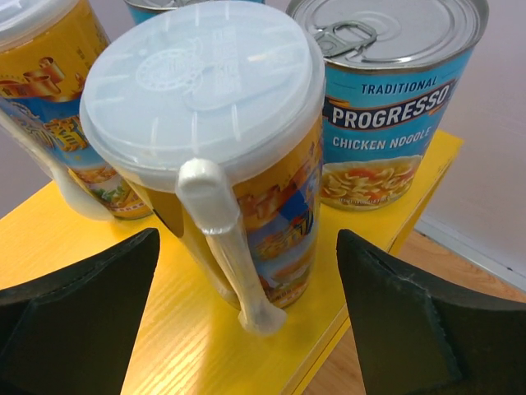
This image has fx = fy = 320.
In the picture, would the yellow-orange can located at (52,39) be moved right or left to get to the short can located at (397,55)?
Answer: right
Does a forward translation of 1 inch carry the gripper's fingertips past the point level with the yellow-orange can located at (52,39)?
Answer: nope
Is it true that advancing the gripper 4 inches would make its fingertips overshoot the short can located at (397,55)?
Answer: yep
